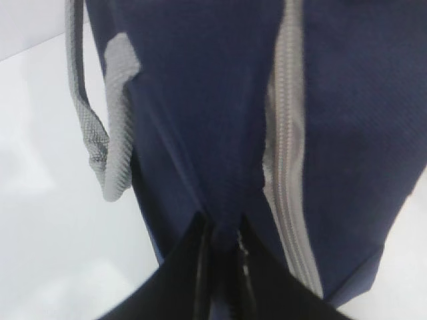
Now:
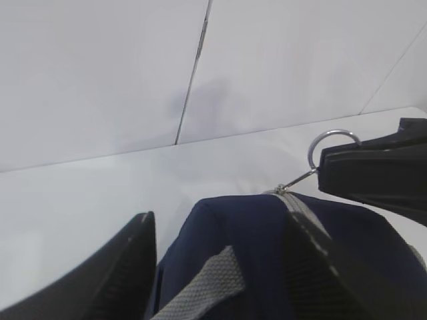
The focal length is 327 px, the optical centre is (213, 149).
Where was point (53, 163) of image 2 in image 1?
[12, 52]
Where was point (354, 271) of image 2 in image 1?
on the gripper
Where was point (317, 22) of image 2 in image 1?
out of view
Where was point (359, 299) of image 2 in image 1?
on the gripper
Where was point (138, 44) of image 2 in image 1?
out of view
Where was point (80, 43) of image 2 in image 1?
out of view
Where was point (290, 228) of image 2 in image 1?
on the gripper
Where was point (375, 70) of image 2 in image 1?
out of view
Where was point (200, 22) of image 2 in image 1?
out of view
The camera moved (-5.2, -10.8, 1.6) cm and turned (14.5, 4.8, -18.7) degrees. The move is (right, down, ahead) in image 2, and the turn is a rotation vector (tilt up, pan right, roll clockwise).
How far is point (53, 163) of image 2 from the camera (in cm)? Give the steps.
In image 1: (12, 52)
Lens distortion: small
Without the rotation = (12, 52) rotated by (-14.5, -4.8, 18.7) degrees = (16, 72)
Disparity in y = 72 - 163 = -91 px
Pixels from centre = 72 - 149 = -77 px
Depth = (focal length * move down - pixels from centre * move ahead) / disparity = (327 * (-10.8) - (-77) * 1.6) / (-91) = (-3531.6 - (-123.2)) / (-91) = -3408.4 / (-91) = 37.5 cm
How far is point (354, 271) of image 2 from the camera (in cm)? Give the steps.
In image 1: it moves with the camera, so can't triangulate
Depth by eye ~ 8.0 cm
